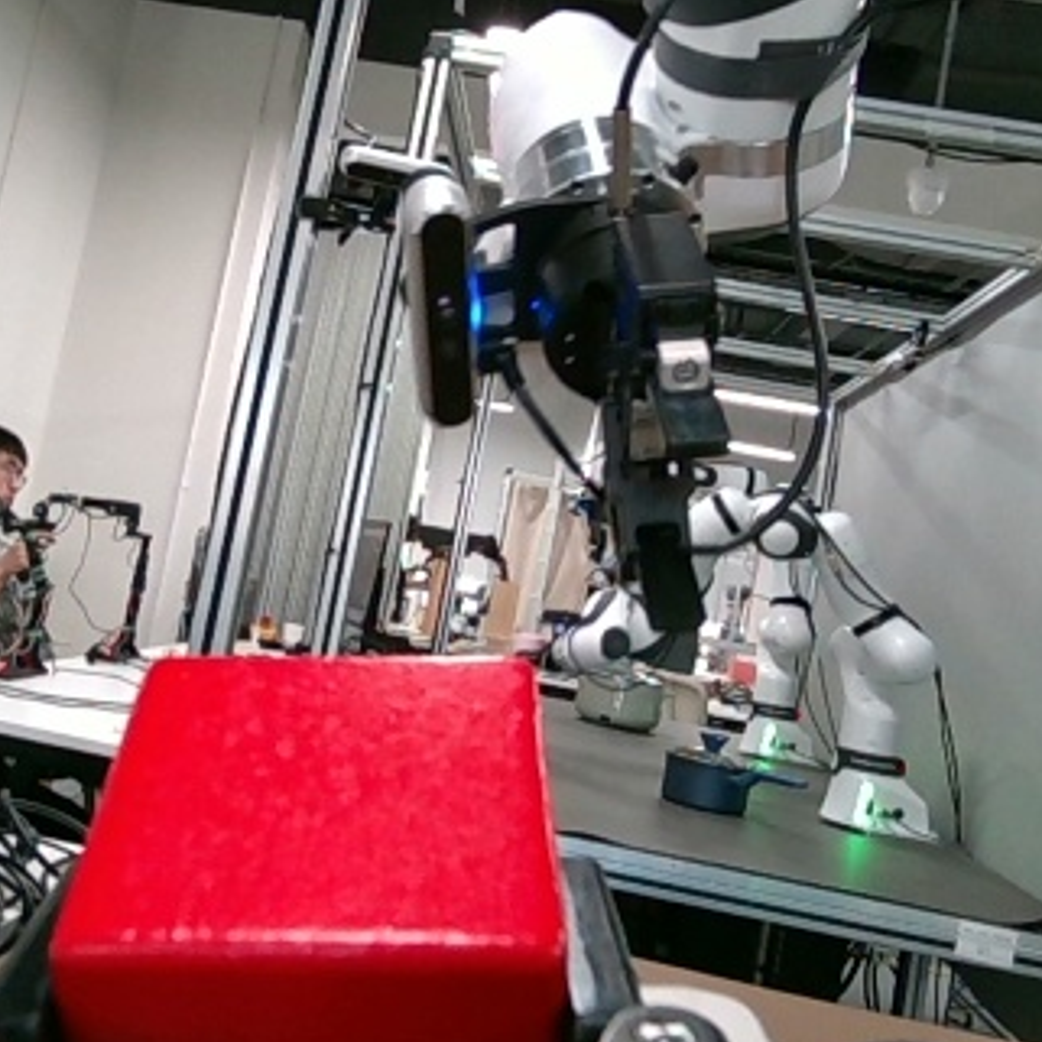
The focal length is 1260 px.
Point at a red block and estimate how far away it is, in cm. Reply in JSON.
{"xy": [310, 939], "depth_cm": 11.5}
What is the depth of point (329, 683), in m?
0.147
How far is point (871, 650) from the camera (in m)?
2.566
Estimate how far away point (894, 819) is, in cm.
242.1
